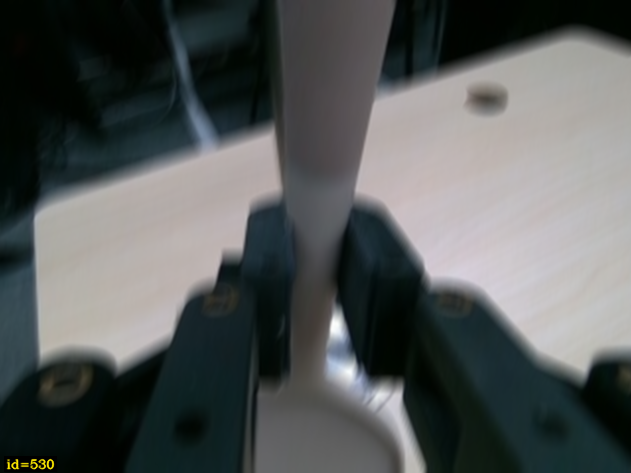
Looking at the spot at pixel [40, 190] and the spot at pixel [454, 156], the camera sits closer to the spot at pixel [454, 156].
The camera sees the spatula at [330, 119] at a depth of 7.5 centimetres.
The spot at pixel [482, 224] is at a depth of 40.7 centimetres.
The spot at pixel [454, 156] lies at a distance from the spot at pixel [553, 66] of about 26.1 centimetres.
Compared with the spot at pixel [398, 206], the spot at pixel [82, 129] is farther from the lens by 113.1 centimetres.
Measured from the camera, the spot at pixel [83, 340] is 33.1 centimetres away.
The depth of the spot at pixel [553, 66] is 60.7 centimetres.
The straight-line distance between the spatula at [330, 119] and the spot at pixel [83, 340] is 33.6 centimetres.
